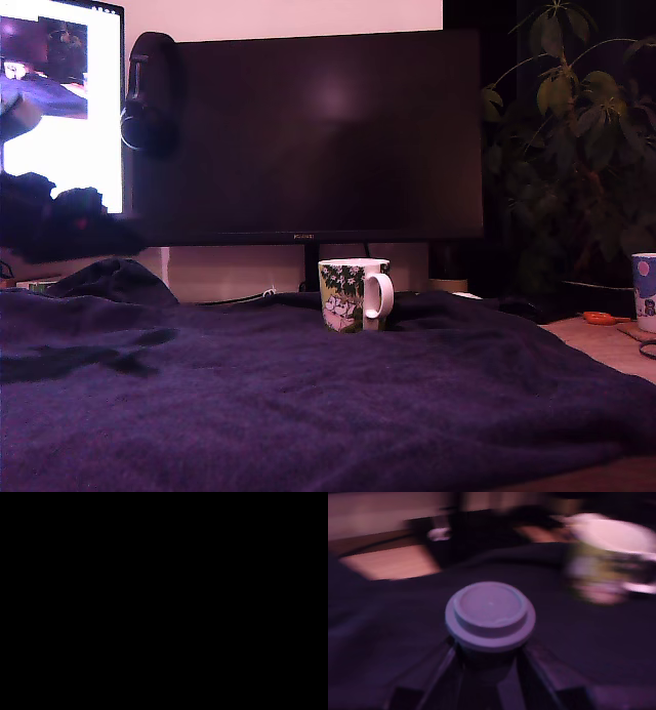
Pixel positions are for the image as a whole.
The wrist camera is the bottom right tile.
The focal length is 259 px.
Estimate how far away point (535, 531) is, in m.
0.487
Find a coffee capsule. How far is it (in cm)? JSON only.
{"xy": [490, 614], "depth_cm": 9.5}
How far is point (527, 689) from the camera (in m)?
0.100
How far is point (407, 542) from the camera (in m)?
0.426
